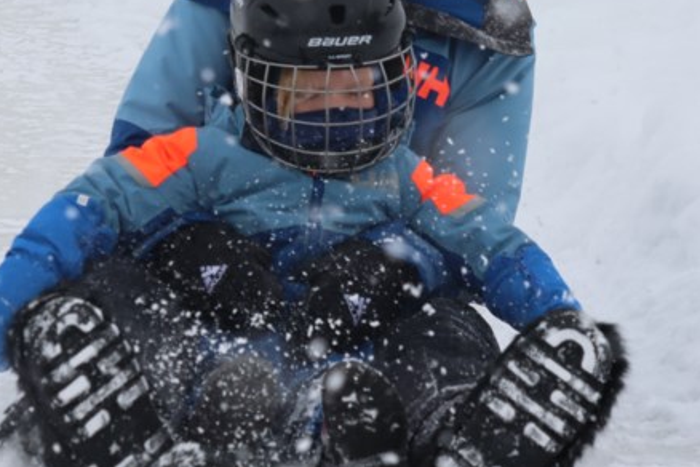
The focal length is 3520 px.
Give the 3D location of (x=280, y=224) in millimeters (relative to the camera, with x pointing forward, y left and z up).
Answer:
(7132, 141, 18)

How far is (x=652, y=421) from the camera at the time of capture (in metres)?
8.06

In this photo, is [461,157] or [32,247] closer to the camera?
[32,247]

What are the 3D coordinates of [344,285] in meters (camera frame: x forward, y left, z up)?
(6.88, 0.01, -0.10)

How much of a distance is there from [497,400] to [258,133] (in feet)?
3.40

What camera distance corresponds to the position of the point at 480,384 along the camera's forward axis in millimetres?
6296

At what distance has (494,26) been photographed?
8.18 metres

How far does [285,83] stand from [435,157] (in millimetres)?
1392

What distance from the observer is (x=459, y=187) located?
734 cm

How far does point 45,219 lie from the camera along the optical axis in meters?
6.60

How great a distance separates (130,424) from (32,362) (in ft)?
0.64

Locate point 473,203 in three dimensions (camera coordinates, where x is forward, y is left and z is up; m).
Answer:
(7.20, -0.25, 0.06)

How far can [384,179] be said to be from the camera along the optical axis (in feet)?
23.7

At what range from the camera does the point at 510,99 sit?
27.1 feet

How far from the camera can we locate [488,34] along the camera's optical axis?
815 centimetres

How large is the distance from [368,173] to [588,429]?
102 cm

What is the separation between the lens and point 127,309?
263 inches

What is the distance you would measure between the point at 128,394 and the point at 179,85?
84.4 inches

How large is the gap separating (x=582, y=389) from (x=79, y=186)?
121cm

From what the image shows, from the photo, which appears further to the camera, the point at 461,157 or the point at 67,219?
the point at 461,157
